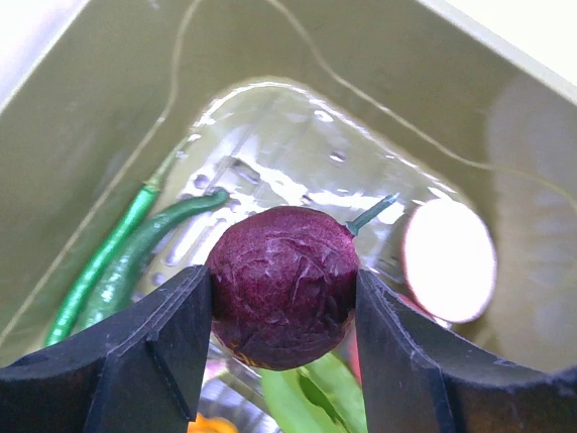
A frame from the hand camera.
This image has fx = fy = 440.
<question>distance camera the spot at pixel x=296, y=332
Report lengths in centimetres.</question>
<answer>13.3 cm</answer>
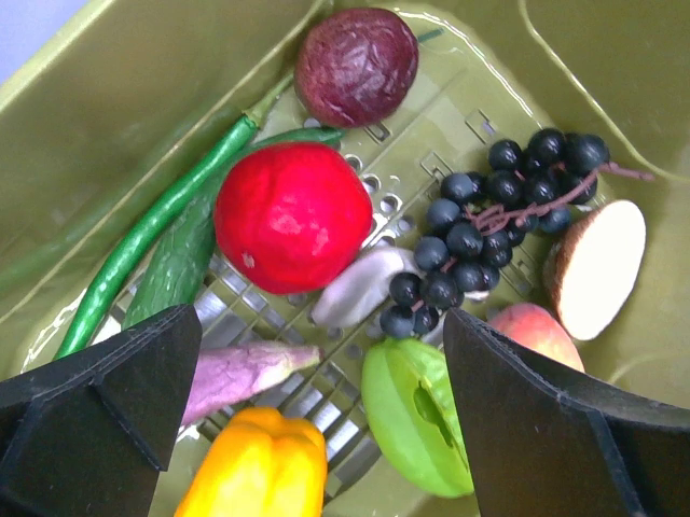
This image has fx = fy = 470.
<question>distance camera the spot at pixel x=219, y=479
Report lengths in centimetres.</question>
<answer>20.6 cm</answer>
